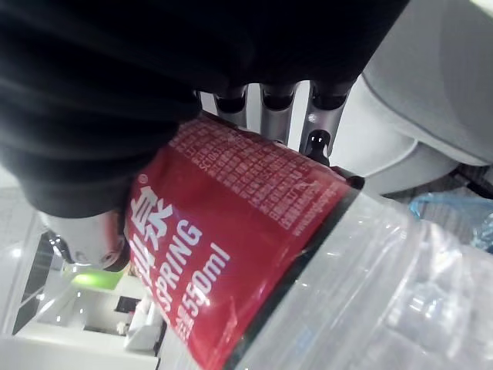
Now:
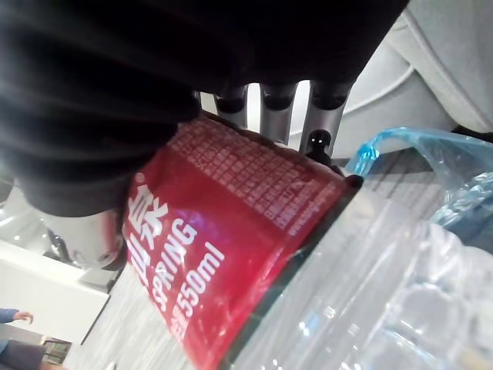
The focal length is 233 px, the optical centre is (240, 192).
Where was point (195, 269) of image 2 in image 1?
moved
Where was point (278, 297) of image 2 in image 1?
moved
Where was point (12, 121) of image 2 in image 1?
on the gripper
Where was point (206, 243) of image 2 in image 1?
moved
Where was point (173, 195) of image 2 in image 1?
moved
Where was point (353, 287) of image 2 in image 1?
moved
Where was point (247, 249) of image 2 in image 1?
moved
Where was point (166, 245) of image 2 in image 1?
moved
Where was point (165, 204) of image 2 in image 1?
moved
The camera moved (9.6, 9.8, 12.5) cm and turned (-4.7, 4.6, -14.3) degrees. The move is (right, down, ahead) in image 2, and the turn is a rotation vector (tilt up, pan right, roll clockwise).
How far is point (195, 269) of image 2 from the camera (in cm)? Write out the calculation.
In image 1: it moved, so can't triangulate
Depth ≈ 6.6 cm
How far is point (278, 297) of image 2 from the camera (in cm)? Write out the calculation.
In image 1: it moved, so can't triangulate
Depth ≈ 5.9 cm
